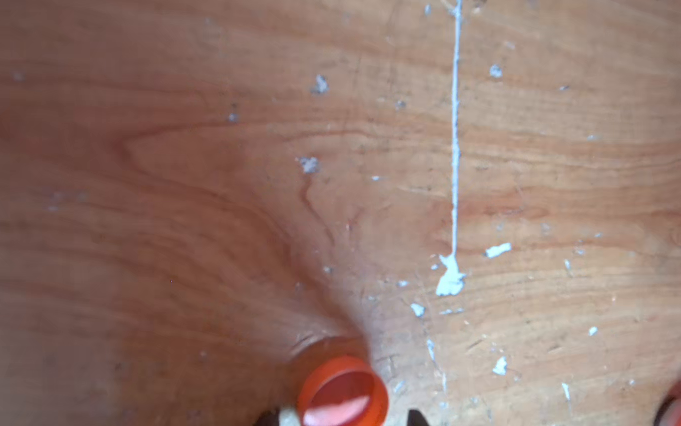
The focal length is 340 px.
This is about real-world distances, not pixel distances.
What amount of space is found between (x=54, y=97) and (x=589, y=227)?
0.557 feet

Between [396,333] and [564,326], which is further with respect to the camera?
[564,326]

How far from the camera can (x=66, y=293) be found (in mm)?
70

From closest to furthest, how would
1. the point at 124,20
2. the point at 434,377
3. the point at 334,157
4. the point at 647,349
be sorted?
the point at 124,20
the point at 334,157
the point at 434,377
the point at 647,349

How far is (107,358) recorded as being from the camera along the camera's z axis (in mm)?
75

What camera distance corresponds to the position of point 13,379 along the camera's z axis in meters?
0.068

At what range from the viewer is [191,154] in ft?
0.251

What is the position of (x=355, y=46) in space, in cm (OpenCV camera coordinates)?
(0.4, -3.9, 8.8)

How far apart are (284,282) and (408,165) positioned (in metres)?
0.047

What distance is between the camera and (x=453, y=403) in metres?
0.119

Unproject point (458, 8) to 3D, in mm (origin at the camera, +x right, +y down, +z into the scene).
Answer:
(33, -53, 98)

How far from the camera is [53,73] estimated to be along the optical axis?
0.066 meters

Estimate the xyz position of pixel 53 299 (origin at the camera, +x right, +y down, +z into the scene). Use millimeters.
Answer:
(-61, 17, 70)

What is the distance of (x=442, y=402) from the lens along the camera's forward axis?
117mm

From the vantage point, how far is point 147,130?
0.073 metres

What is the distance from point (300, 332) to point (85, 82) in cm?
7.2

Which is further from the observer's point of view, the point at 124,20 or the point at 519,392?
the point at 519,392

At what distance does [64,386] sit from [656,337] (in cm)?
24.0

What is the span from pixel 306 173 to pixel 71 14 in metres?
0.054

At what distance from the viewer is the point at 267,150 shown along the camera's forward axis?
0.083 m

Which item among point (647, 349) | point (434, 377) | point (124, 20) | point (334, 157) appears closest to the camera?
point (124, 20)

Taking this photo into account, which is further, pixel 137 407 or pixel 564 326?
pixel 564 326

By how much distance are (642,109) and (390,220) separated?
0.381ft
